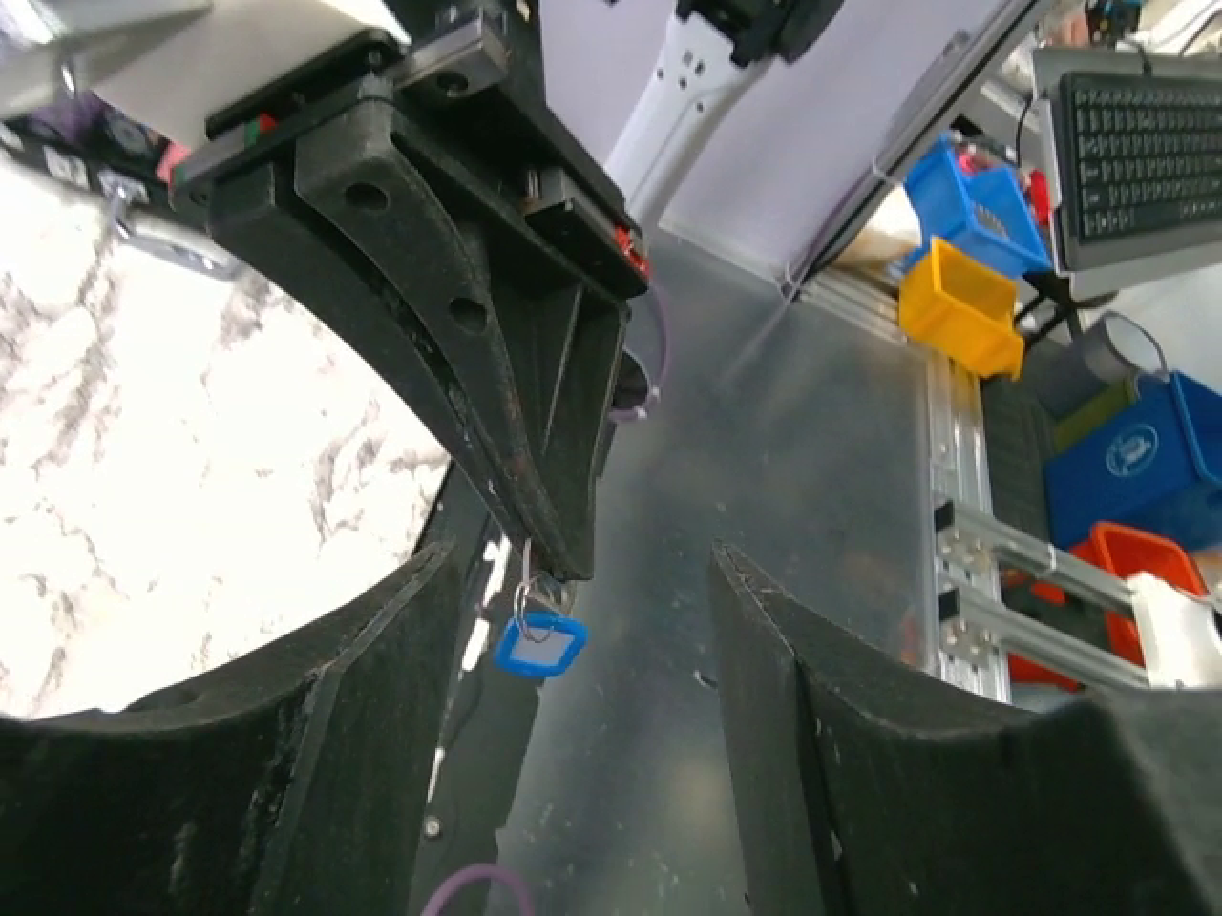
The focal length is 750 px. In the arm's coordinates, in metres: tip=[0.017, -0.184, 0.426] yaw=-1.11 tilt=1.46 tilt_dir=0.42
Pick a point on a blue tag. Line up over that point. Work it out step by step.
Blue tag: at (537, 645)
Where the gripper would land: (356, 828)
Error right in the image ≈ 0.012 m
Error up in the image ≈ 0.009 m
Image right, in the arm's axes = (cos(yaw), sin(yaw)) = (cos(-1.11), sin(-1.11)) = (0.445, -0.896)
Image up, in the arm's axes = (-sin(yaw), cos(yaw)) = (0.896, 0.445)
Move = error right × image right + error up × image up = 0.012 × (0.445, -0.896) + 0.009 × (0.896, 0.445) = (0.013, -0.007) m
Target = tip + move = (0.017, -0.184) + (0.013, -0.007) = (0.030, -0.191) m
Length of the move = √(0.013² + (-0.007)²) = 0.015 m
Already lined up (within 0.02 m)? 0.015 < 0.02, so yes
